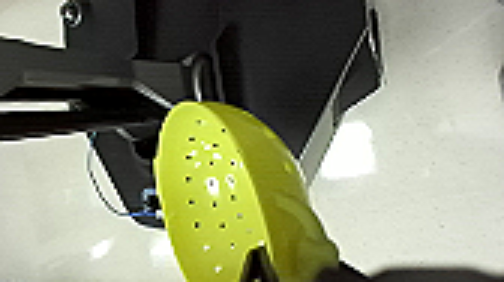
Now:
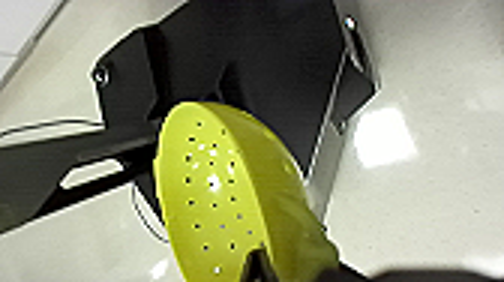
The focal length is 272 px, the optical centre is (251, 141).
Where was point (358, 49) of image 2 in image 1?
[374, 35]
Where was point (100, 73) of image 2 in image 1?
[71, 10]
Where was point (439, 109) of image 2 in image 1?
[426, 121]
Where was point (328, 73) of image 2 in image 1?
[340, 53]
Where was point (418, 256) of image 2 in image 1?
[378, 264]
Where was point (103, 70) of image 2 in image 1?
[76, 8]
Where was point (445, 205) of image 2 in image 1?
[413, 217]
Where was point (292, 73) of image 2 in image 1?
[300, 46]
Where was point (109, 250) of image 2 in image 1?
[48, 219]
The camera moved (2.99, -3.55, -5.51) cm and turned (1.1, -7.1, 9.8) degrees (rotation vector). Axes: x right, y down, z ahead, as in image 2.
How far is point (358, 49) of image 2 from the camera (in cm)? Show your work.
Same point in image 1: (374, 35)
Lens distortion: small
Corrected for the turn = (374, 35) rotated by (-1.1, 7.1, -9.8) degrees = (395, 11)
Disparity in y = 11 − 49 = -38 px
Pixels from centre = 11 − 141 = -130 px
Depth = (focal length × move down − pixels from centre × move ahead) ÷ disparity = (272 × (-3.55) − (-130) × (-5.51)) ÷ (-38) = (-965.6 − 716.3) ÷ (-38) = -1681.9 ÷ (-38) = 44.3 cm
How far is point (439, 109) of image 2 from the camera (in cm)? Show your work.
Same point in image 1: (426, 121)
Lens distortion: small
Corrected for the turn = (426, 121) rotated by (-1.1, 7.1, -9.8) degrees = (471, 89)
Disparity in x = 471 − 439 = 32 px
Pixels from centre = 471 − 251 = 220 px
Depth = (focal length × move right − pixels from centre × move ahead) ÷ disparity = (272 × 2.99 − 220 × (-5.51)) ÷ 32 = (813.28 − (-1212.2)) ÷ 32 = 2025.48 ÷ 32 = 63.3 cm
